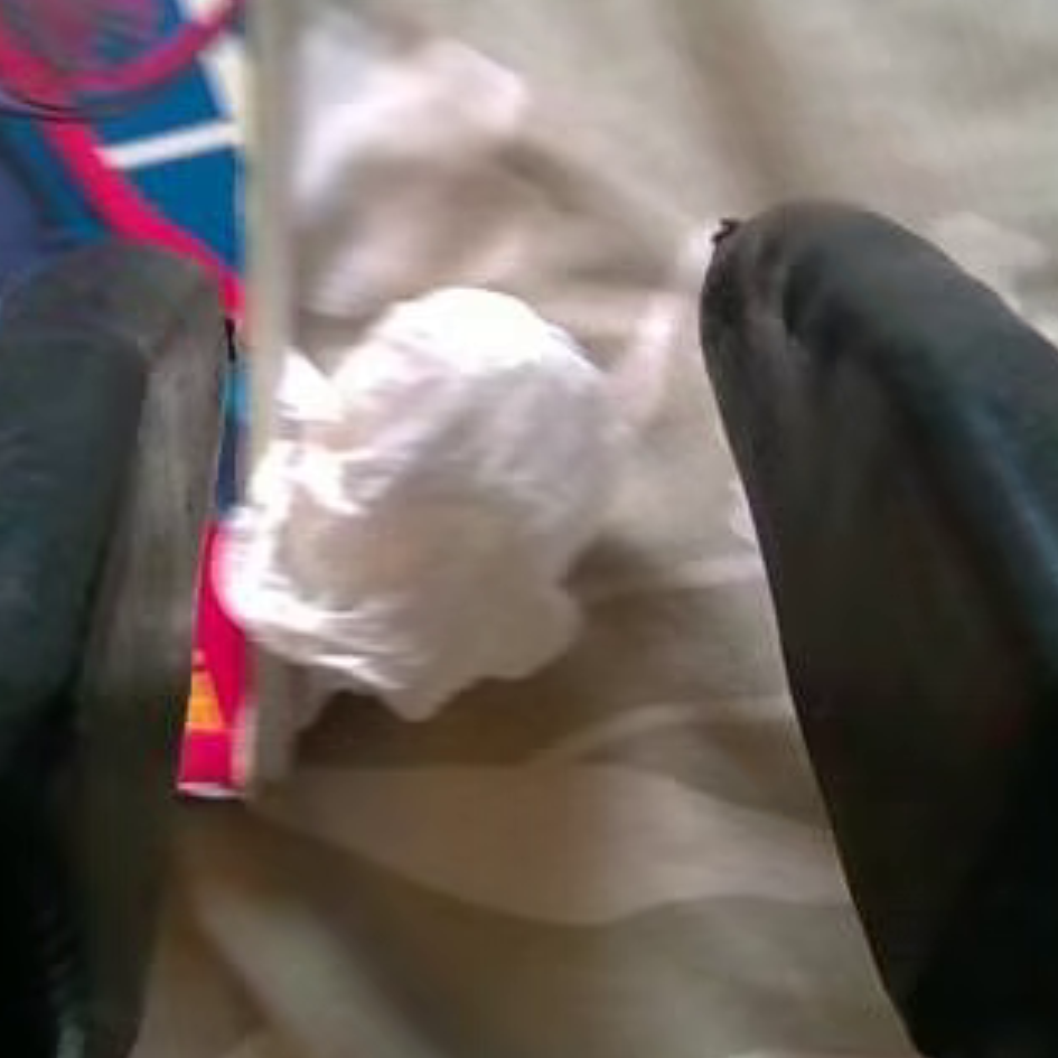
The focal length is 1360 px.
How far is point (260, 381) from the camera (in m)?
0.138
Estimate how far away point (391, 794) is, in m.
0.140
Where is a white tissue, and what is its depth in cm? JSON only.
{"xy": [428, 495], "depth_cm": 11.9}
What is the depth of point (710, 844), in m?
0.134
